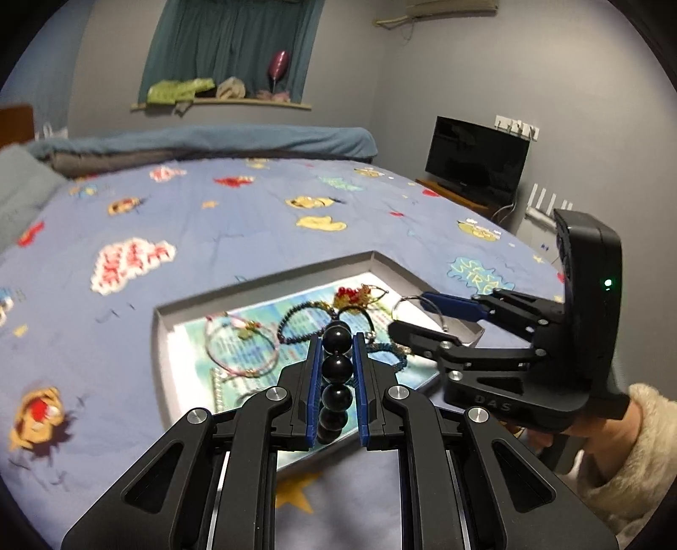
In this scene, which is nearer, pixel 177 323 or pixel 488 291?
pixel 177 323

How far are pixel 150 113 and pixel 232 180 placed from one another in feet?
5.537

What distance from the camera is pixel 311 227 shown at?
1.602ft

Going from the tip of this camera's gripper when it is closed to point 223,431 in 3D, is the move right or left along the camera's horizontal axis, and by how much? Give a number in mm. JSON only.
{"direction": "left", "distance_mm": 35}

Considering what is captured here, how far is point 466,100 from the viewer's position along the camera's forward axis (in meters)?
1.418

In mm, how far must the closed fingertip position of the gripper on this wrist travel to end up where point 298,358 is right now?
120

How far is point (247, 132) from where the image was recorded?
3.302 feet

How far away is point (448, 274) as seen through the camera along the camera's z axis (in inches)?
16.32

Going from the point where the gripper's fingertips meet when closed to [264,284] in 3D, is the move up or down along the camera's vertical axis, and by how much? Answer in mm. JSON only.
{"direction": "up", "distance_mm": 29}

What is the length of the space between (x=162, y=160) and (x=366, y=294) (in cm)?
104.7

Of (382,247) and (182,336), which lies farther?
(382,247)

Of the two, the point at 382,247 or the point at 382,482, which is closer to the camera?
the point at 382,482

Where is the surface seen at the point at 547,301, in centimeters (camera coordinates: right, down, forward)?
(17.6, 1.8, 16.7)

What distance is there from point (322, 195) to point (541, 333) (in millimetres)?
635

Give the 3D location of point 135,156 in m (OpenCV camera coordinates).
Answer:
(-0.827, -0.501, 0.731)

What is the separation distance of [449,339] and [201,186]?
0.731 meters

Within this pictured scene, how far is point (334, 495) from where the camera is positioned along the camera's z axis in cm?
13.9

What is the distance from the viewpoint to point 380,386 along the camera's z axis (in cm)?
8.4

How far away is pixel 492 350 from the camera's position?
5.17 inches

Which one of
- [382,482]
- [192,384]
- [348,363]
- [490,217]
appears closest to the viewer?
[348,363]

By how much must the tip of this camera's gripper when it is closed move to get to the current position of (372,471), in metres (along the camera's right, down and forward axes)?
(0.026, 0.110, 0.026)

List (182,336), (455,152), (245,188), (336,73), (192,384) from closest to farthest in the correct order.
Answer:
(192,384) → (182,336) → (245,188) → (455,152) → (336,73)

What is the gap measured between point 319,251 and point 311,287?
0.105m

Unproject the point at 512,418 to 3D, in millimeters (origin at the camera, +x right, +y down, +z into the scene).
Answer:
(89, 71, 97)

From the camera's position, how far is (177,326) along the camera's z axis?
0.236 meters

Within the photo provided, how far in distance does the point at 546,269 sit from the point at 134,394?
856 mm

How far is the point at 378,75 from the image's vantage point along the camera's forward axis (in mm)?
2081
